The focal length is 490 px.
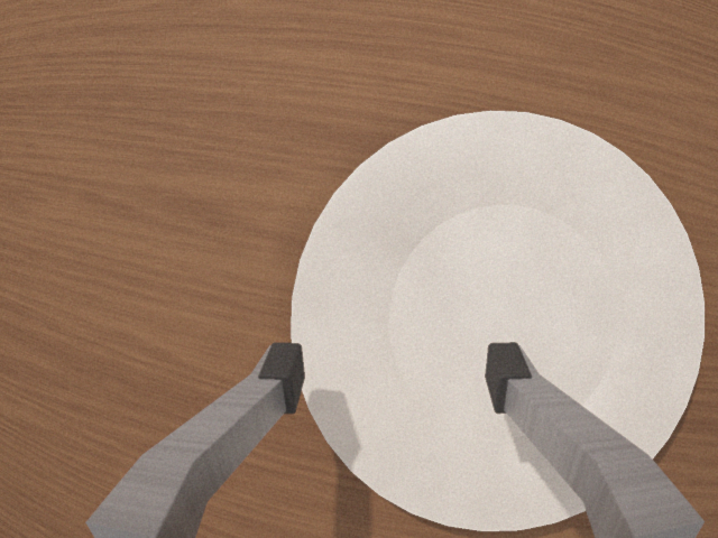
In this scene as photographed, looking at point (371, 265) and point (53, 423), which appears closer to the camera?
point (371, 265)

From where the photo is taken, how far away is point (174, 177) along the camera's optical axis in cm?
20.1

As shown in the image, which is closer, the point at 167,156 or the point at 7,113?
the point at 167,156

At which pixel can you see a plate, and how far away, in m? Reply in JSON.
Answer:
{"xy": [479, 275], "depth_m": 0.174}

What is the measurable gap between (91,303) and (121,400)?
4.7 cm

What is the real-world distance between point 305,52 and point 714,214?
0.628 feet

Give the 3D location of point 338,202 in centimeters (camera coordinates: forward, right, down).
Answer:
(17.4, -0.8, -2.4)

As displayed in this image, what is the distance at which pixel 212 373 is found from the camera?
0.189 m

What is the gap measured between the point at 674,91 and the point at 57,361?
313 millimetres

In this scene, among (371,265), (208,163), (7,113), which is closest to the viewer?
(371,265)

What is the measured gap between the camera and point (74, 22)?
0.732 ft

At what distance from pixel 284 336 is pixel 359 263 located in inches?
1.67

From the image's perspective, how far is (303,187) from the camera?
0.191 metres

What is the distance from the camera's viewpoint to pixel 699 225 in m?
0.167

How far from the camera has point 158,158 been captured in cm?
20.3

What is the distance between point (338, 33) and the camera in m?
0.197

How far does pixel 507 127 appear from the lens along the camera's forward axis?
0.554 feet

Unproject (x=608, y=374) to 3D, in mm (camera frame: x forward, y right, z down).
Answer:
(163, 93, 40)
